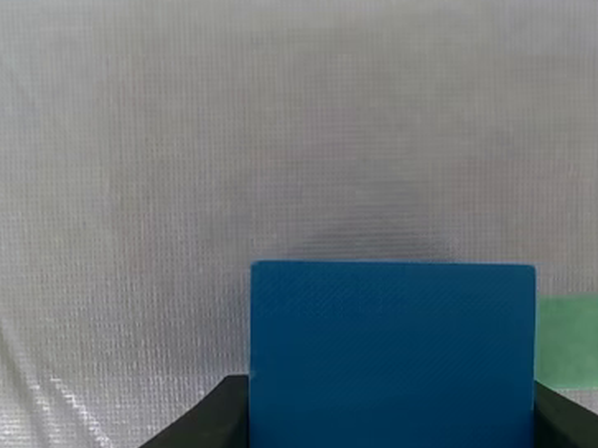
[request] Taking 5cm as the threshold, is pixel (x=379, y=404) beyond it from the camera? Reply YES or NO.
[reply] YES.
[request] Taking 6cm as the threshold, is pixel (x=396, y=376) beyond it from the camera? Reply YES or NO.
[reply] YES.
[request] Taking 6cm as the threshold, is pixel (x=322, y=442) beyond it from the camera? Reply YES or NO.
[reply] YES.
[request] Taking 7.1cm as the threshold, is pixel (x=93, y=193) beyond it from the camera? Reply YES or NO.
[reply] YES.
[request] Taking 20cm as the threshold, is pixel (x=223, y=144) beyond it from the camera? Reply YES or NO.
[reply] NO.
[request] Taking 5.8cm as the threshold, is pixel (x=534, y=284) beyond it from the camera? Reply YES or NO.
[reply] YES.
